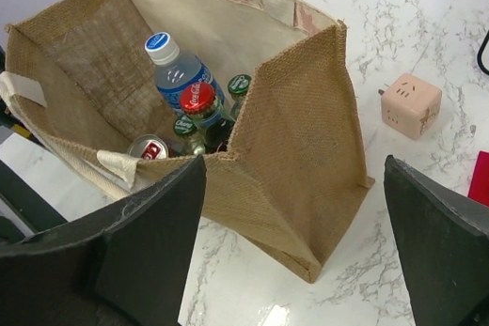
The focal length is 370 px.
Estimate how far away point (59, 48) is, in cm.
39.4
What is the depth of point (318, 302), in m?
0.392
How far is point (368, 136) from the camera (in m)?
0.505
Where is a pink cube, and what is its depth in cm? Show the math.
Position in the image: (411, 105)
Edges: (395, 129), (420, 79)
Size in pixels = √((420 - 395)² + (129 - 79)²) = 56 px
Real size ≈ 7.2 cm
Distance from the camera = focal length · real size / size in pixels = 370 · 7.2 / 56 = 47.6 cm
